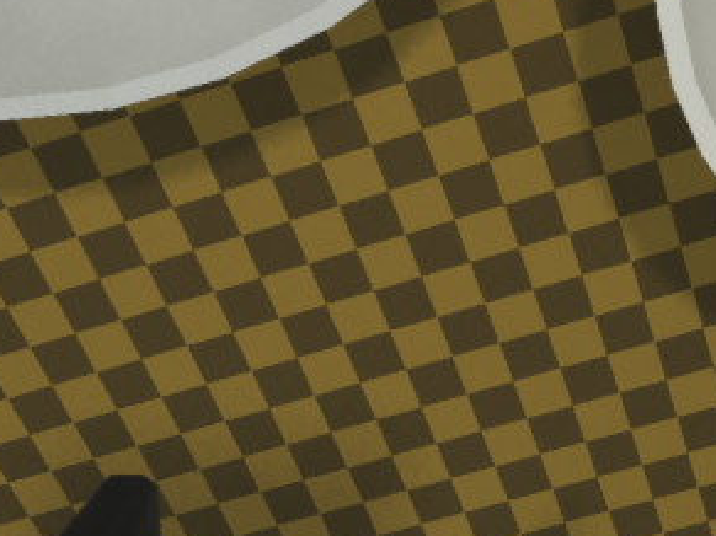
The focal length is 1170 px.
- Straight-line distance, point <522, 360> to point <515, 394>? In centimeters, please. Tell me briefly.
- Approximately 0.8 centimeters.
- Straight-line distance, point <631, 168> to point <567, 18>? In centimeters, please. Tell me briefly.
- Approximately 2.9 centimeters.
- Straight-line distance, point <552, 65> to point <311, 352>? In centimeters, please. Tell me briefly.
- Approximately 6.8 centimeters.
